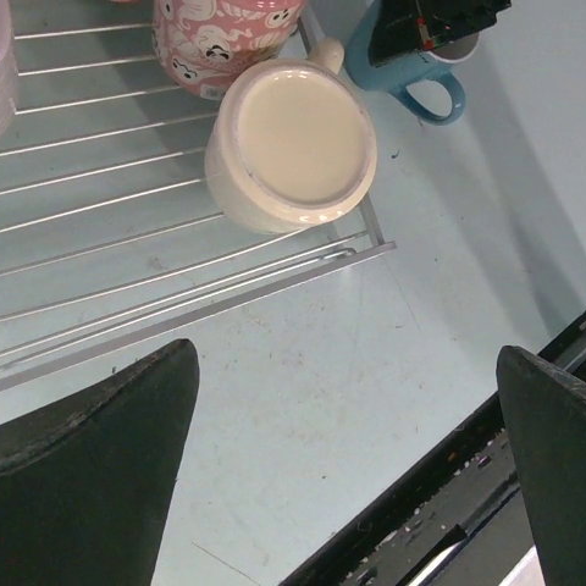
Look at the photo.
tool tip to the cream mug at x=291, y=147, distance please
Tell me briefly.
Looks like 0.199 metres.
tool tip to the dish rack at x=50, y=247, distance please
Tell me briefly.
Looks like 0.306 metres.
tool tip to the patterned pink cup at x=215, y=36, distance please
Tell me briefly.
Looks like 0.243 metres.
